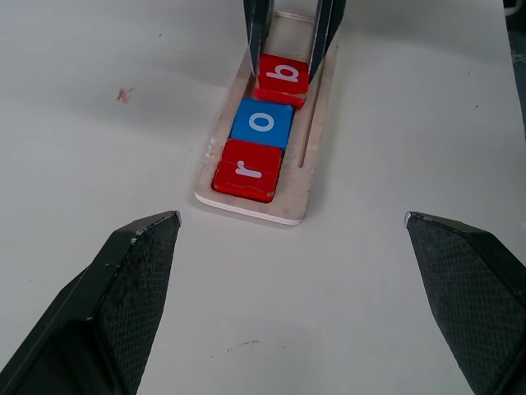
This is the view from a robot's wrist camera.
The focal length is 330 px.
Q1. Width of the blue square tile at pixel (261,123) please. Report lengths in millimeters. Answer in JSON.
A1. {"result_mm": 31}

